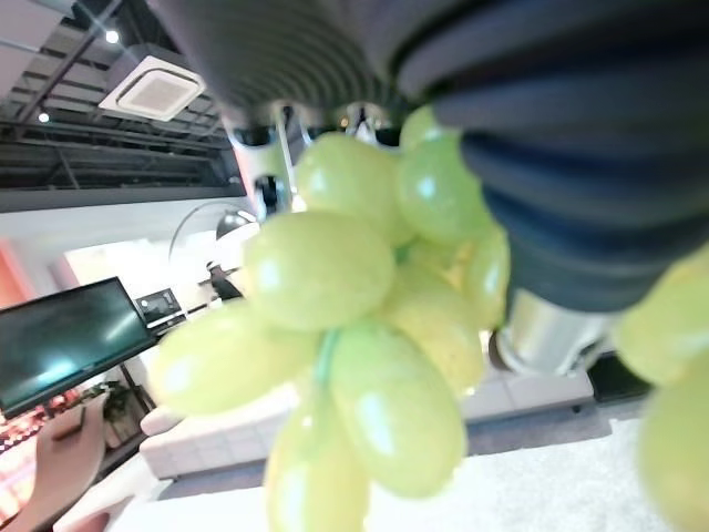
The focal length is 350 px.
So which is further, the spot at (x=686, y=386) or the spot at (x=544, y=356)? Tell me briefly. Farther: the spot at (x=544, y=356)
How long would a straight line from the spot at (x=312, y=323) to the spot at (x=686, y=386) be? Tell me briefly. approx 80 millimetres
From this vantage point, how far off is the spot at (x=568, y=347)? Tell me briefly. 86 millimetres, roughly.
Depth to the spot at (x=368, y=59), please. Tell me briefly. Roughly 68 millimetres from the viewpoint.
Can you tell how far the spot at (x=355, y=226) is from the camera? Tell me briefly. Close to 81 millimetres.
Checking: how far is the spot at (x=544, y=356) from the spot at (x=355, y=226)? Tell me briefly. Roughly 61 millimetres in a straight line.
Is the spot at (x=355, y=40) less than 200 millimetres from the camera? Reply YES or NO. YES.
